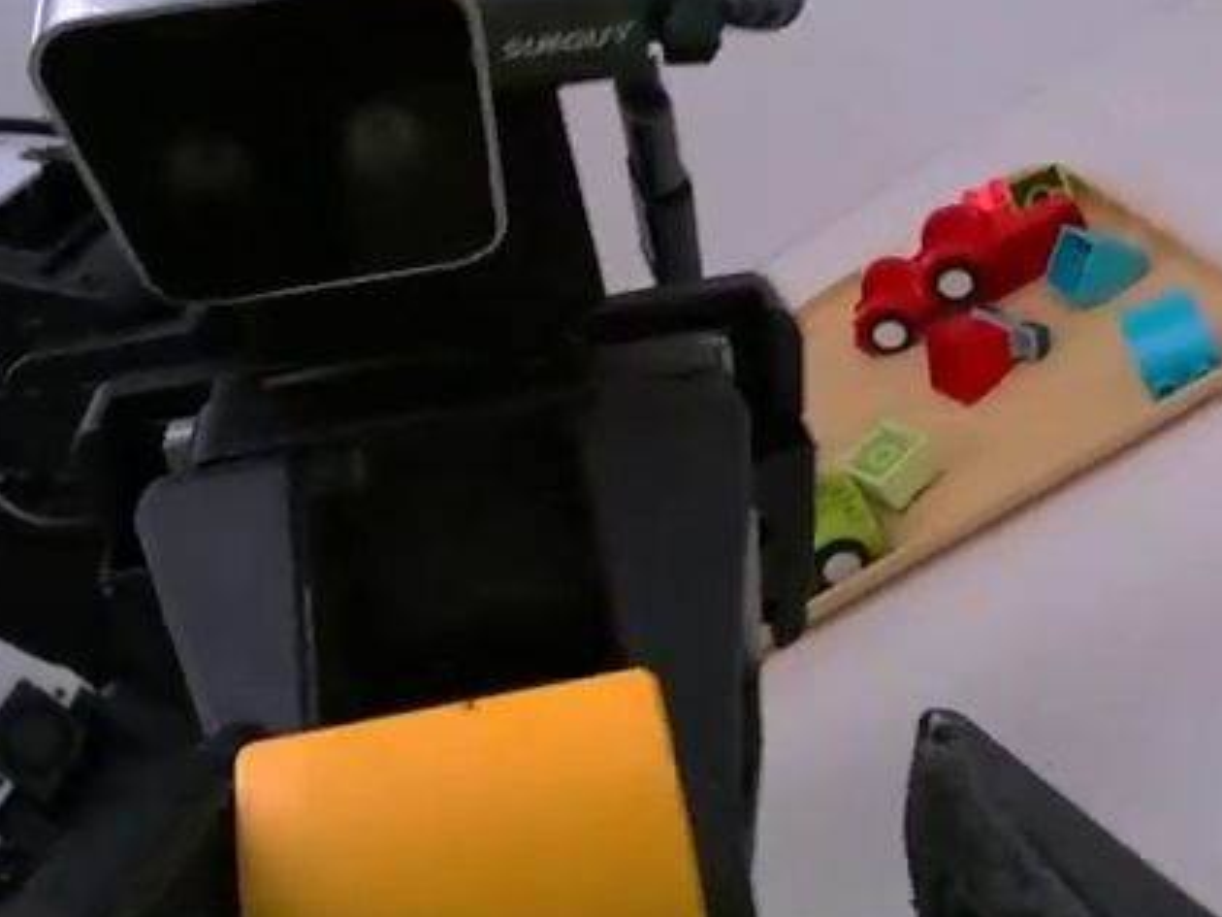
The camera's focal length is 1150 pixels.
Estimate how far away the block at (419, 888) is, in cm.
8.1
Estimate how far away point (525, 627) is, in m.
0.13
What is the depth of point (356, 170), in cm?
12.1
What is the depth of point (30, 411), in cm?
23.9
